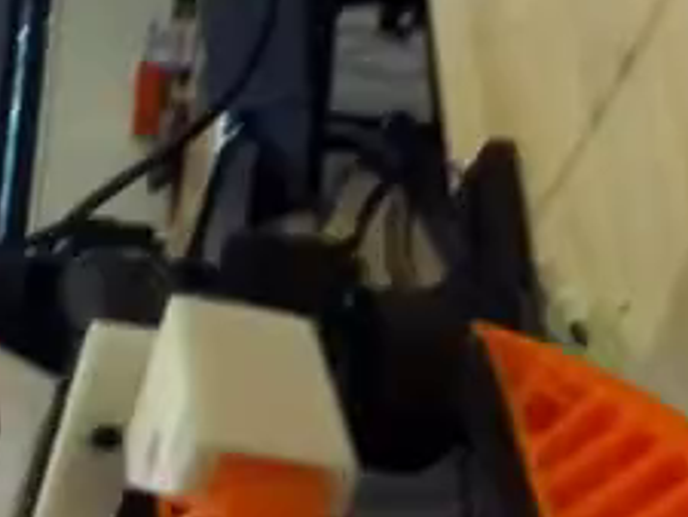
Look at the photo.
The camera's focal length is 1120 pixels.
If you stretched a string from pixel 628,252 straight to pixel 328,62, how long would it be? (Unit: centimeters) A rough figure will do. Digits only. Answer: 44
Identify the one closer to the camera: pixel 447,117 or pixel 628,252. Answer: pixel 628,252
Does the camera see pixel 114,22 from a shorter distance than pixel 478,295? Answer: no
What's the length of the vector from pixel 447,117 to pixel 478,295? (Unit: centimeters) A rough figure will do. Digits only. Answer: 14
